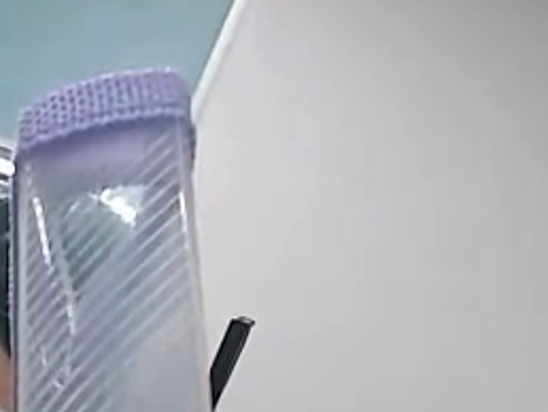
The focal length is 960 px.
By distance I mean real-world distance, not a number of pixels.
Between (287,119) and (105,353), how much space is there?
82.58 inches

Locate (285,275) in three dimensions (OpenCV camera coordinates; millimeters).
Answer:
(26, 153, 2136)

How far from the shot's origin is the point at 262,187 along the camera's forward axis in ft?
7.177

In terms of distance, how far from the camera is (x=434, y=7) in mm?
2220

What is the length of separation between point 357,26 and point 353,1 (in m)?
0.062

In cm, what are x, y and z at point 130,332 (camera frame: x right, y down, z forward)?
(-1.9, 1.7, 12.9)

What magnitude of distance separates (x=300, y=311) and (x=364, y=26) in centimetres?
65.9

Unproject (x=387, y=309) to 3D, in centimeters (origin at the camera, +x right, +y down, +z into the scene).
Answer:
(24.3, 22.3, 209.6)

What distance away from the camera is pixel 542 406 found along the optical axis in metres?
1.995

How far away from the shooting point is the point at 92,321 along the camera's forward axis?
129 millimetres

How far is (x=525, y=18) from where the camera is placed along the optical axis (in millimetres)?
2179

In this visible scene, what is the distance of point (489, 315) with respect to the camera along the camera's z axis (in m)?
2.064

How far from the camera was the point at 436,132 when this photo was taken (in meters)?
2.163

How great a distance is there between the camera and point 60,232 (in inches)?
5.35

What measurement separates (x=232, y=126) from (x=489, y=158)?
56.7cm

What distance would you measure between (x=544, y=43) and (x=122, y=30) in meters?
0.984

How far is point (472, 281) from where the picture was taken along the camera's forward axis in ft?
6.839

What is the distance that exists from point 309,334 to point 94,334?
6.534ft
